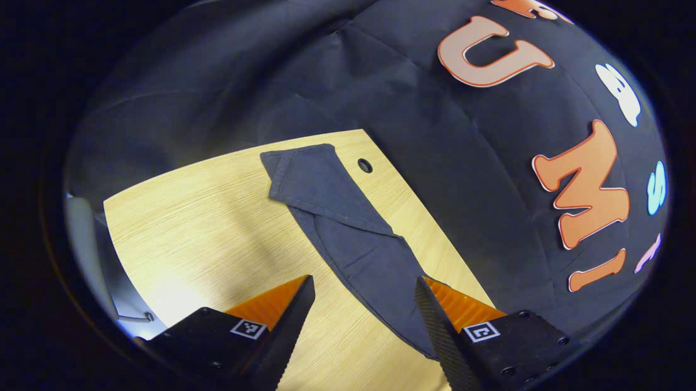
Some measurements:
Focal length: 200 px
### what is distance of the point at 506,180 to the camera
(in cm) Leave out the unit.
44.7

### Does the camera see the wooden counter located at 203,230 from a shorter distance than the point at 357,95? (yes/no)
Yes

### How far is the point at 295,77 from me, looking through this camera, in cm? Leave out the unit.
62.1

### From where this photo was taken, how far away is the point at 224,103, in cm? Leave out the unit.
54.6

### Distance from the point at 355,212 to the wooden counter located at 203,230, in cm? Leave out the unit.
32.4

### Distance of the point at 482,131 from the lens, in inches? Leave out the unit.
17.5

